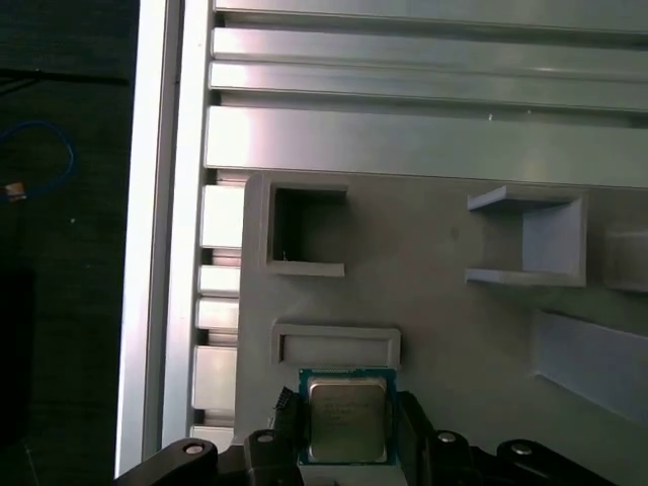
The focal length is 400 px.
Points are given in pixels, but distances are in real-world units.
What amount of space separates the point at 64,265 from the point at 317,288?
1089 millimetres

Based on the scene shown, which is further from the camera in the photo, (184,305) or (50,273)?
(50,273)

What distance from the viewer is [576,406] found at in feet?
0.629

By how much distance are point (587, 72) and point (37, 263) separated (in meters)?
1.229

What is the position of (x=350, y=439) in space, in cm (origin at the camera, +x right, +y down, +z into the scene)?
(1.0, 7.0, 14.5)

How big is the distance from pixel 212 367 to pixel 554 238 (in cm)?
16.7

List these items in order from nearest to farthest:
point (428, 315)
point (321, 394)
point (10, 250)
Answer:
point (321, 394) → point (428, 315) → point (10, 250)

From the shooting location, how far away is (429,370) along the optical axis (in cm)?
19.1

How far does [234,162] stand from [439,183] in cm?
10.1

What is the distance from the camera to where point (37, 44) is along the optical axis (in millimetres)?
1058

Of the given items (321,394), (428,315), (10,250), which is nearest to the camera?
(321,394)

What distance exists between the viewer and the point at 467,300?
192mm

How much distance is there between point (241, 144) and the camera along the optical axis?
19.8cm

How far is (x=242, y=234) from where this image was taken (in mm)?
197

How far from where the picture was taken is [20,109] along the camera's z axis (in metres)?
1.054

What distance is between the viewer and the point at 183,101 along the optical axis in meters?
0.199

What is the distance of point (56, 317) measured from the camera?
40.81 inches

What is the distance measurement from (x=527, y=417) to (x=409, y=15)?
0.206 meters

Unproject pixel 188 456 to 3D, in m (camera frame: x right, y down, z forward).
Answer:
(-0.034, 0.052, 0.099)

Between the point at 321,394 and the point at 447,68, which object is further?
the point at 447,68

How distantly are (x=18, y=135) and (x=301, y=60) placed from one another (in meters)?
1.187

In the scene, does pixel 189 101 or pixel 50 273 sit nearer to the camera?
pixel 189 101

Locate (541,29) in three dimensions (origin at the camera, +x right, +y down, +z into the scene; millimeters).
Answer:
(110, -111, 201)
